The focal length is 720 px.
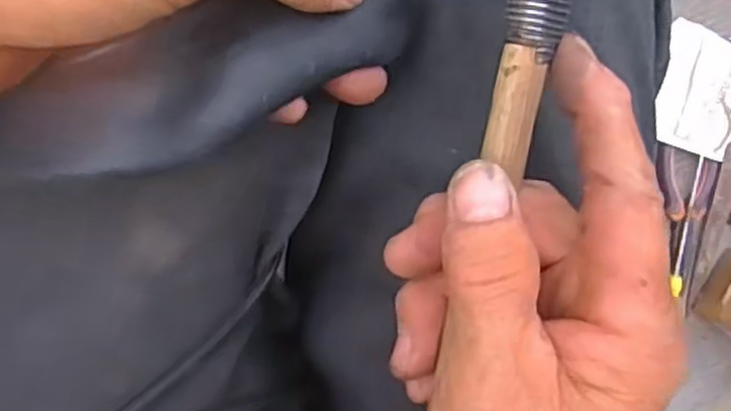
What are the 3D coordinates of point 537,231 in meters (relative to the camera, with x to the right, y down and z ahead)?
(0.050, 0.007, 0.203)

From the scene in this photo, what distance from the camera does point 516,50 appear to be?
0.601 feet

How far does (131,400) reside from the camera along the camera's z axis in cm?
25.9

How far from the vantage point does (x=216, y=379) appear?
286 millimetres

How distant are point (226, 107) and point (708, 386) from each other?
2.479 feet

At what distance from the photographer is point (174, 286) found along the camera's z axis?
0.249 meters

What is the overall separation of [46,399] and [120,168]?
0.103 meters

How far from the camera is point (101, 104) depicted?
0.171 meters

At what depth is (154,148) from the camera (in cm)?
17.6

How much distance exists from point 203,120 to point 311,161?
0.078 metres

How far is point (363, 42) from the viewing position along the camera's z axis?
0.195 m

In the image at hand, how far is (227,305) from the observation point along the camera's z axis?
275 millimetres

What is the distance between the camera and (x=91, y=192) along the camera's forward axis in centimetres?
22.3

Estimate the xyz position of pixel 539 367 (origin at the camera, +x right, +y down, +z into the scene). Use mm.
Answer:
(43, 39, 176)

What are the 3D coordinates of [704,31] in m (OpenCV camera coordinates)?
(0.342, -0.175, 0.679)
